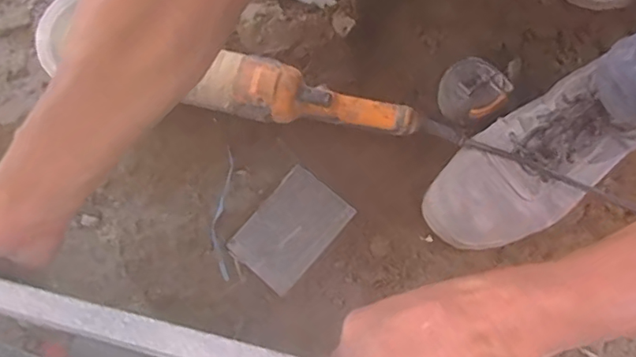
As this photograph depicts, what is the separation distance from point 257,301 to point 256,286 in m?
0.016

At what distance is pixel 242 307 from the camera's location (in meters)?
0.542

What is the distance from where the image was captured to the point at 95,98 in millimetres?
327

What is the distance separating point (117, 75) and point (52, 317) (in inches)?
7.78

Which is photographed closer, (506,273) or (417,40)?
(506,273)

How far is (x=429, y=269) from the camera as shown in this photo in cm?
55.0

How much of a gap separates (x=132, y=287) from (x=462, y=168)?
36.5 cm

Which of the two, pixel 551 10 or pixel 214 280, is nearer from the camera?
pixel 214 280

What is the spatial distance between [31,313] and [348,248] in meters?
0.307

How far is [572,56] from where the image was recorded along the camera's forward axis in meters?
0.624

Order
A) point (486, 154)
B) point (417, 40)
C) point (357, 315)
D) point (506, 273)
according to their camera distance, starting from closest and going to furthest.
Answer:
point (506, 273), point (357, 315), point (486, 154), point (417, 40)

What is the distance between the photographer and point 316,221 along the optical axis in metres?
0.553

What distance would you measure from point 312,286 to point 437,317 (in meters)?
0.276

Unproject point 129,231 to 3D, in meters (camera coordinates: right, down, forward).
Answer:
(-0.206, 0.058, 0.558)

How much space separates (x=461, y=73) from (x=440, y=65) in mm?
59

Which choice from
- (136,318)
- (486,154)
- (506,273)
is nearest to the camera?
(506,273)

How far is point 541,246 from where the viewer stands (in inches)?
21.73

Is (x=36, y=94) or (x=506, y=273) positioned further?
(x=36, y=94)

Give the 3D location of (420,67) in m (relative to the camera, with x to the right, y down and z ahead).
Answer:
(0.124, -0.134, 0.626)

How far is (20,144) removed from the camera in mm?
353

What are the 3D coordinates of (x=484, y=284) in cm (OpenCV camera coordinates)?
(9.4, 6.0, 29.2)

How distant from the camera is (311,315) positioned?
0.539m

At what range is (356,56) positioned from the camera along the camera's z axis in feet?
1.985
